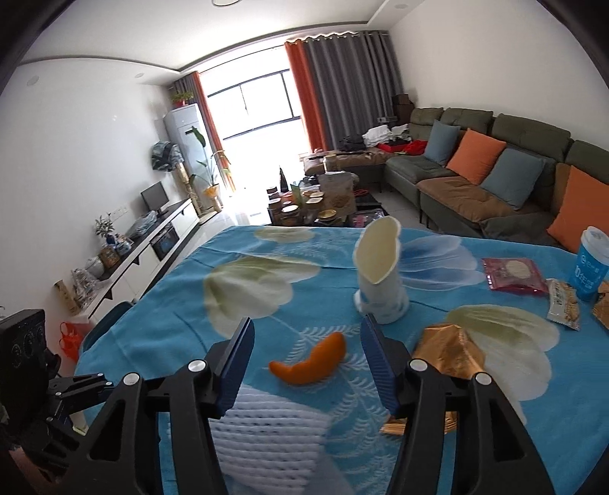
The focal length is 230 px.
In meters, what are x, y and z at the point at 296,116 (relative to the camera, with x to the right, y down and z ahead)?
(-0.185, -2.483, 3.386)

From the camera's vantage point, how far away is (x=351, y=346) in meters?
0.18

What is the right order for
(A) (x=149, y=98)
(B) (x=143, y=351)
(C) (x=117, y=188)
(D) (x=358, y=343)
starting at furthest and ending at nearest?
(A) (x=149, y=98) > (C) (x=117, y=188) > (B) (x=143, y=351) > (D) (x=358, y=343)

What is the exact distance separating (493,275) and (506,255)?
49 mm

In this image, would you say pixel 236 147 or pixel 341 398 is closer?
pixel 341 398

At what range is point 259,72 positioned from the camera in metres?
2.64

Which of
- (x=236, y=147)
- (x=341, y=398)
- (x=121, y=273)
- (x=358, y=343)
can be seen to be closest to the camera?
(x=341, y=398)

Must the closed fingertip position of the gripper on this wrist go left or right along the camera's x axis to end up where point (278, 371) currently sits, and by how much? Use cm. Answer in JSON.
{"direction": "left", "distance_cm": 2.3}

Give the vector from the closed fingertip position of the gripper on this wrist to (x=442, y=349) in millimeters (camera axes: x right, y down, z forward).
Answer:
(96, 25, 11)

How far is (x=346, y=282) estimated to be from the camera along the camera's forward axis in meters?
0.25

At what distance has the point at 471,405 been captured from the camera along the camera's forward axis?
0.05 m

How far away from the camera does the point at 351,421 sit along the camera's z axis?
0.13 m

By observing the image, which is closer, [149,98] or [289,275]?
[289,275]

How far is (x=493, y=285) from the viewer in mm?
184

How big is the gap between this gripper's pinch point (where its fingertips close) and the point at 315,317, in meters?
0.09

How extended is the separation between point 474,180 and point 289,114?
3212mm

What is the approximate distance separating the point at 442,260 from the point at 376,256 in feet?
0.40

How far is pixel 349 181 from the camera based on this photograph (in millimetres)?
997

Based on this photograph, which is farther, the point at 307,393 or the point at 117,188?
the point at 117,188

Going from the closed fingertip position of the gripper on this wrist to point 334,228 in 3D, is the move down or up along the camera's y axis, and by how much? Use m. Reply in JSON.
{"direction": "up", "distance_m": 0.090}

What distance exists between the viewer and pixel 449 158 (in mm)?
1491

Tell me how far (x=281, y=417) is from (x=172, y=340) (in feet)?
0.55

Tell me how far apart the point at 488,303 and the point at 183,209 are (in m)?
2.82

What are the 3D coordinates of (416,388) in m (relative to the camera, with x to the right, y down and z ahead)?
(0.037, 0.042, 0.065)

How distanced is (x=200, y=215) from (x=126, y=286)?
1.63 m

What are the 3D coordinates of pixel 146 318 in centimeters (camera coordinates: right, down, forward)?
(-22.6, 7.7, 26.6)

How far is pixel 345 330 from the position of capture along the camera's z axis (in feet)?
0.64
